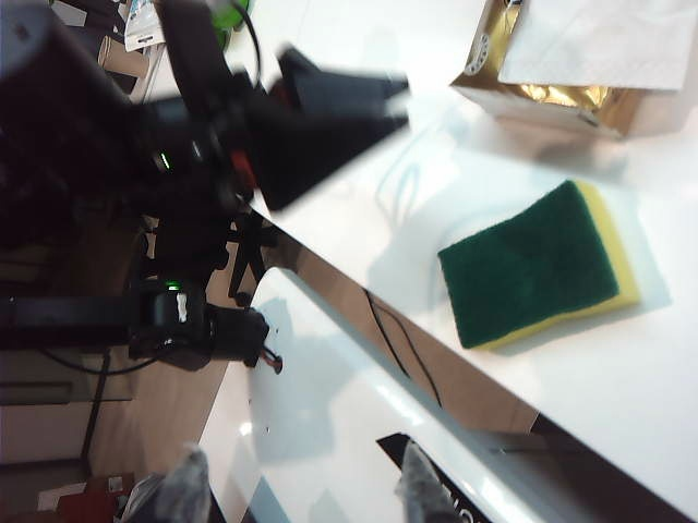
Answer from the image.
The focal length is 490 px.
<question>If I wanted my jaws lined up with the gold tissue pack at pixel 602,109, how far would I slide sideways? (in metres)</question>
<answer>Right by 0.130 metres.</answer>
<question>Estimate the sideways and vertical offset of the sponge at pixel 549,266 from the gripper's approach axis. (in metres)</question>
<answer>Right by 0.114 metres, down by 0.067 metres.</answer>
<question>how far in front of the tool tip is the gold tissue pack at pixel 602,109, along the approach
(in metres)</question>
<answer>0.195 metres.</answer>
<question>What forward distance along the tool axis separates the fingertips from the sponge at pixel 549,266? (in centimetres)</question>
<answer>17.7 centimetres.</answer>
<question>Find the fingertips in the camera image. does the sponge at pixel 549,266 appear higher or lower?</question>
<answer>Higher.</answer>
